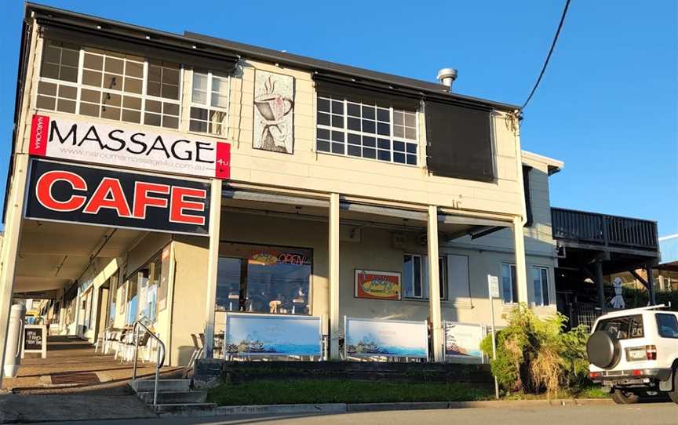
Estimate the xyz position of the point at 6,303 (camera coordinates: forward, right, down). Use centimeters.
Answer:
(1142, -586, 160)

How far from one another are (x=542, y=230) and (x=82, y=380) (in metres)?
14.9

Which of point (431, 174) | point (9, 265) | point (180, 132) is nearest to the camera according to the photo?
point (9, 265)

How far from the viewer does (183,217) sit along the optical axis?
13.2m

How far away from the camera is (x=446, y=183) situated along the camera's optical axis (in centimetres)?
1623

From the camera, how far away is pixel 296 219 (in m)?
17.3

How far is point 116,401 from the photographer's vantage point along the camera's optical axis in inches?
414

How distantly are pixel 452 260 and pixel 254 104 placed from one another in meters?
8.41

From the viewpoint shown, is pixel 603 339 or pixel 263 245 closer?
pixel 603 339

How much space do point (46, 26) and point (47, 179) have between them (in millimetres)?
3028

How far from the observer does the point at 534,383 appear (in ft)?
44.9

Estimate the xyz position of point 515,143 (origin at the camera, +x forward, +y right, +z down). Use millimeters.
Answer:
(17500, 4762, -1877)

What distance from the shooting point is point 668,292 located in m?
27.1

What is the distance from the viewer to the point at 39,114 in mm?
12367

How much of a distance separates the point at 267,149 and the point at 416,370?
5.79 m

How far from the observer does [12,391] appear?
34.9 feet

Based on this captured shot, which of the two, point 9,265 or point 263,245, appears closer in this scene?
point 9,265

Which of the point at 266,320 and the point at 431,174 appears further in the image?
the point at 431,174

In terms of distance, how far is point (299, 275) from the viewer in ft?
57.1

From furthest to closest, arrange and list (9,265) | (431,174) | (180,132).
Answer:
(431,174), (180,132), (9,265)

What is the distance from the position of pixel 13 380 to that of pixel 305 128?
7.83 meters

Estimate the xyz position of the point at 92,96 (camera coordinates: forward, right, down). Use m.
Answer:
(13.31, -5.07, -2.38)

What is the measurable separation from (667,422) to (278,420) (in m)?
5.32
